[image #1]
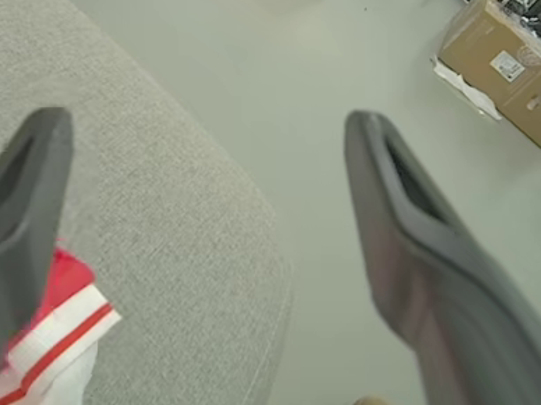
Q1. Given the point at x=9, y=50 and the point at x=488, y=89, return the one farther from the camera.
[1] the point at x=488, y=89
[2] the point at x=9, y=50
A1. [1] the point at x=488, y=89

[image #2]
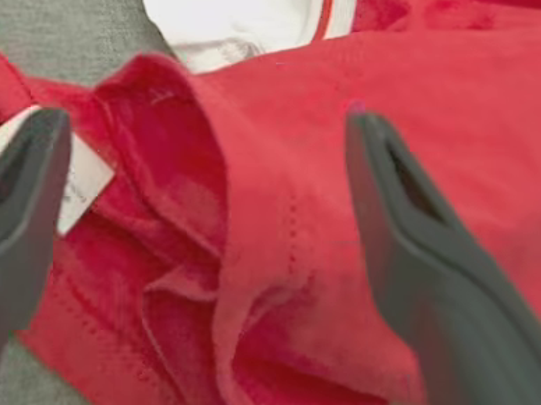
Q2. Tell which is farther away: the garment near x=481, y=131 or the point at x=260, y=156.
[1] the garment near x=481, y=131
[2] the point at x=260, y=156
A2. [1] the garment near x=481, y=131

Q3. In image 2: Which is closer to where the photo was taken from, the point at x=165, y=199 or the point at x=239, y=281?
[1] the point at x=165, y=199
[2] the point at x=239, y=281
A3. [2] the point at x=239, y=281

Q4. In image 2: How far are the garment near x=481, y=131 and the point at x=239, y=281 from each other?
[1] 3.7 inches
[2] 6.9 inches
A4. [1] 3.7 inches

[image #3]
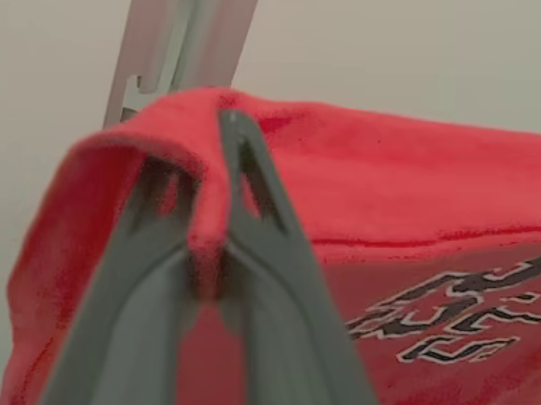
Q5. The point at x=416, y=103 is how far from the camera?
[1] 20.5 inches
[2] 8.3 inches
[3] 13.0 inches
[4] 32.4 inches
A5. [1] 20.5 inches

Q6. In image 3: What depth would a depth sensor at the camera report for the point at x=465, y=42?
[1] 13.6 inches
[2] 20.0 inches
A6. [2] 20.0 inches

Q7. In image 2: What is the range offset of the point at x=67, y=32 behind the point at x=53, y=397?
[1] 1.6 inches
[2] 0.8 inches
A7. [1] 1.6 inches

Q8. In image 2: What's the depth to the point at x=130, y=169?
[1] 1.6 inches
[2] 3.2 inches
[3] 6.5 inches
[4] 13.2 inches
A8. [3] 6.5 inches

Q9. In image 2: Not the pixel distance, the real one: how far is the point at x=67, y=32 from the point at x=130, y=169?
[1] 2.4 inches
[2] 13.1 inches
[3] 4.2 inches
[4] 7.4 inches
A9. [1] 2.4 inches

